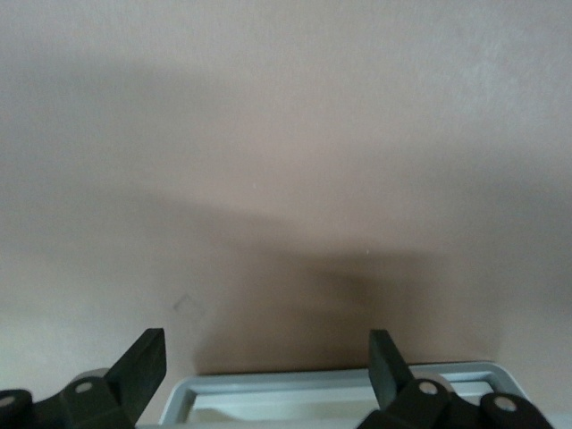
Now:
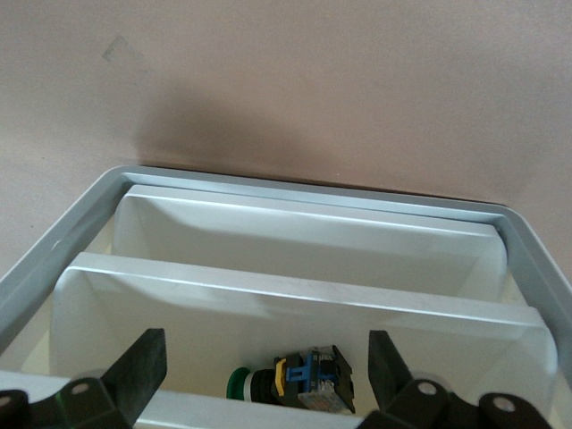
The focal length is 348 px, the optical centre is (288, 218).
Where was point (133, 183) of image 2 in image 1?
[196, 394]
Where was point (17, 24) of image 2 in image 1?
[114, 298]
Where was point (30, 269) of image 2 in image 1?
out of view
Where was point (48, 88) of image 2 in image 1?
[129, 332]
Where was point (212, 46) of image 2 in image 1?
[251, 293]
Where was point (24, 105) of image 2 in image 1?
[109, 345]
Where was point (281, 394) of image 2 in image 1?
out of view
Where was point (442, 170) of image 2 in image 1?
[434, 343]
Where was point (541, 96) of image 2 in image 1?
[486, 289]
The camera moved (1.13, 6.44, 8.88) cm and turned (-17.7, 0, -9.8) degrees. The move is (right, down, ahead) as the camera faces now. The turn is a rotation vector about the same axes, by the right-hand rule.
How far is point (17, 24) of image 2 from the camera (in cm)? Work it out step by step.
In image 1: (114, 298)
Lens distortion: small
With the camera's turn undone = (114, 298) rotated by (17.7, 0, 9.8) degrees = (114, 159)
Disparity in y = 159 − 24 = 135 px
Pixels from centre = 159 − 218 = -59 px
Depth = (focal length × move down − pixels from centre × move ahead) / disparity = (348 × 6.44 − (-59) × 8.88) / 135 = (2241.12 − (-523.92)) / 135 = 2765.04 / 135 = 20.5 cm
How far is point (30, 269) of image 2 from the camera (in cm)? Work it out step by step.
In image 1: out of view, so can't triangulate
Depth by eye ≈ 16.8 cm
